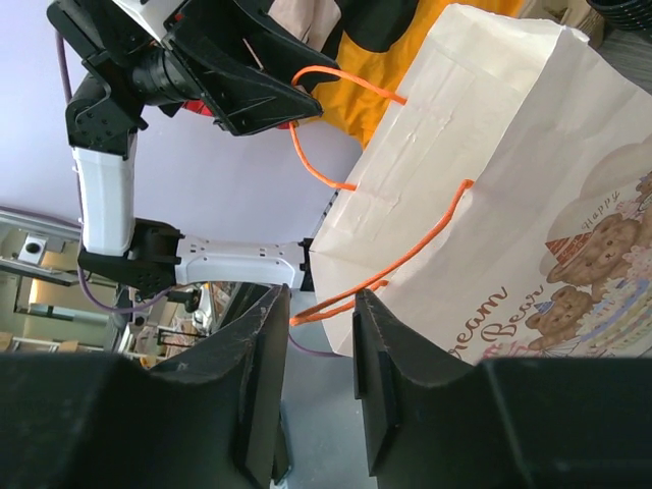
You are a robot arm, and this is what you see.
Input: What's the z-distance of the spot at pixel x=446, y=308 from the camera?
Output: 25.0 centimeters.
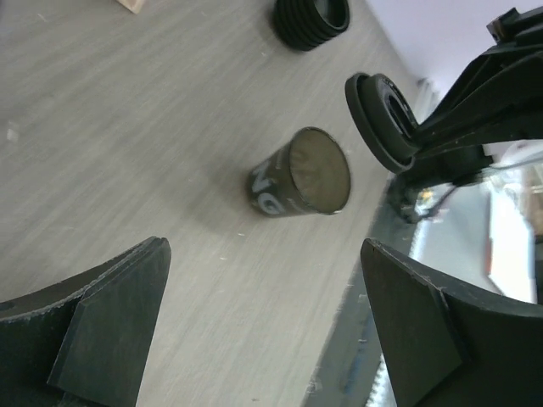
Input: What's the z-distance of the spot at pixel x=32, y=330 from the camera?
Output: 6.3 centimeters.
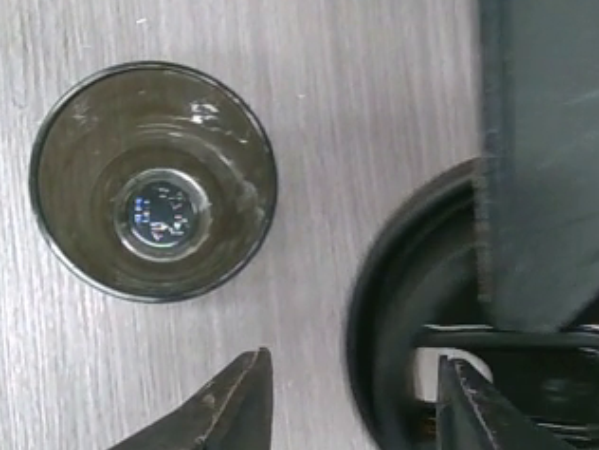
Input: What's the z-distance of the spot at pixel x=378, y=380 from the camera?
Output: 14.3 centimeters.
